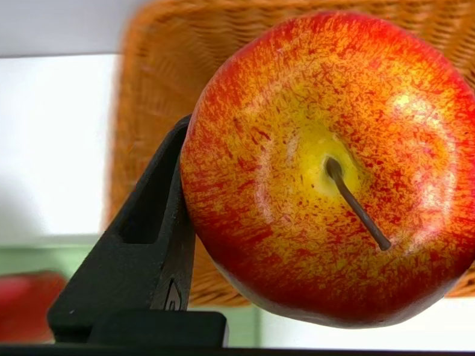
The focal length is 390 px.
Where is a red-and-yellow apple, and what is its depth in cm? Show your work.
Location: (339, 169)
Opposite edges: (214, 259), (468, 87)
Span in the image = sqrt((468 - 214)^2 + (259 - 87)^2) = 307 px
Physical span ≈ 6.6 cm
Distance from the camera = focal length * physical span / span in the image = 390 * 6.6 / 307 = 8.4 cm
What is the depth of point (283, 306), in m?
0.080
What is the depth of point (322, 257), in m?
0.075
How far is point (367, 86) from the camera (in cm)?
7.7
